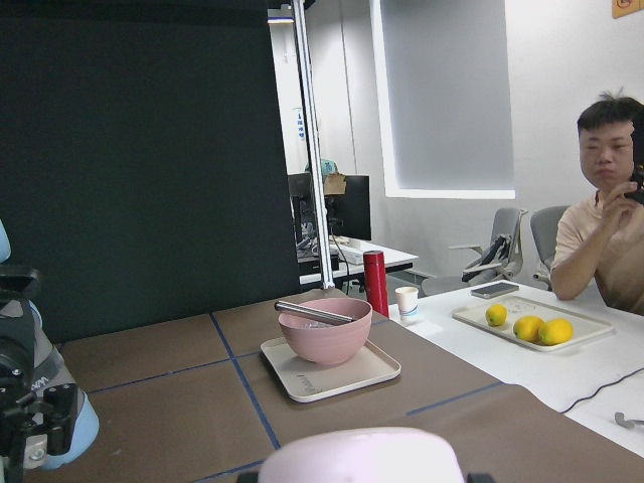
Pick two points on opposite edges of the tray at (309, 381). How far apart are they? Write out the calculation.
Physical size ~ 25.1 cm
Edges: (275, 369), (400, 372)
Size in the image = sqrt((400 - 275)**2 + (372 - 369)**2) = 125 px
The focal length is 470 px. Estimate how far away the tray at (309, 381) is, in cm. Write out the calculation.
Distance = focal length * physical size / size in the image = 470 * 25.1 / 125 = 94.4 cm
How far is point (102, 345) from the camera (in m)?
1.209
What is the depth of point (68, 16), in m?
1.206
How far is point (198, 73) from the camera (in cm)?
133.8
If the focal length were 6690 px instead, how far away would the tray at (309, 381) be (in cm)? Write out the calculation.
Distance = focal length * physical size / size in the image = 6690 * 25.1 / 125 = 1343.4 cm
